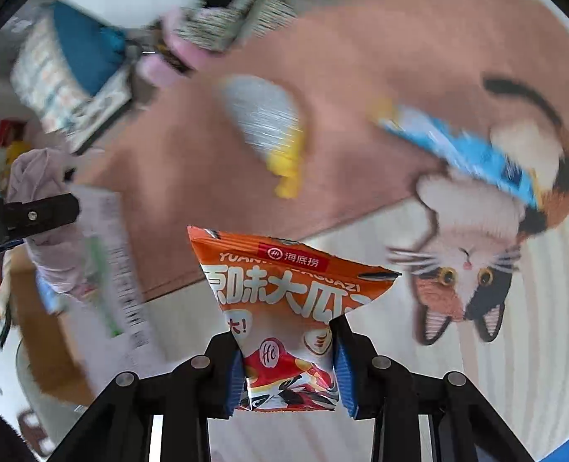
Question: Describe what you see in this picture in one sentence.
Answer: A black gripper holds a shiny orange-red packet with Chinese writing above a surface with a printed cat design, with other packets and a box in the blurry background.

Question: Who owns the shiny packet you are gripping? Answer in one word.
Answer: Unknown

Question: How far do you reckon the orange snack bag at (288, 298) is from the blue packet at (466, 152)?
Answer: 7.6 inches.

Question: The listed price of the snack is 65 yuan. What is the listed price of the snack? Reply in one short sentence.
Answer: The snack's listed price is 65 yuan.

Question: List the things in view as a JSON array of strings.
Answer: ["orange-red packet", "blue and white packet", "grey and yellow packet", "crumpled plastic wrapper", "box", "surface with a cat print", "black gripper"]

